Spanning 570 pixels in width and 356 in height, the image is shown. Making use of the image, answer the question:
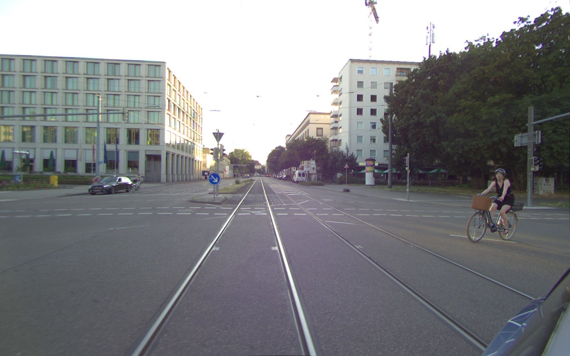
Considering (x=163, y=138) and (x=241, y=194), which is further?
(x=163, y=138)

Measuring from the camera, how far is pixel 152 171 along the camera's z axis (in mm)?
57435

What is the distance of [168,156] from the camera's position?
200ft

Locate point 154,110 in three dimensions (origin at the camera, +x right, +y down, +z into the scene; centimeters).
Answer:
(-2467, -1209, 5757)

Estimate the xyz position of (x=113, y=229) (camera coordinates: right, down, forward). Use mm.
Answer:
(-4315, 1350, 7591)

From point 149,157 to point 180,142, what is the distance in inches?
413

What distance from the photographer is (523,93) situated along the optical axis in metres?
25.0

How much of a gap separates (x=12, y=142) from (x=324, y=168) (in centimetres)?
5946

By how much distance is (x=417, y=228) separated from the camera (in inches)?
334

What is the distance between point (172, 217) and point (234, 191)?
506 inches

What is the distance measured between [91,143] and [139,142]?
8.83m

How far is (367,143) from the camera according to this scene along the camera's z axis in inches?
2384

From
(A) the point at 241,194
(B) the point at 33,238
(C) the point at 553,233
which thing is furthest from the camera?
(A) the point at 241,194

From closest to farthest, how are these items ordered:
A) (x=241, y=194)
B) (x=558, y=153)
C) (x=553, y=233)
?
(x=553, y=233)
(x=241, y=194)
(x=558, y=153)

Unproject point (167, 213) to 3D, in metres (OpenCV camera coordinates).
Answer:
(-4.06, 1.35, 10.58)

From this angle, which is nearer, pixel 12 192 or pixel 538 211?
pixel 538 211

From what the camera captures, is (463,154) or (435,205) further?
(463,154)

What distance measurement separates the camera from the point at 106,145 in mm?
56645

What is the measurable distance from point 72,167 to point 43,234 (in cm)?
5691

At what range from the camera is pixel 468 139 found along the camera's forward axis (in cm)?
2428

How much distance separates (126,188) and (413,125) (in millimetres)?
27681

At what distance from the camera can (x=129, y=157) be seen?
57129 mm

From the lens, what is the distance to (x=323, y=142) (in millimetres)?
53570
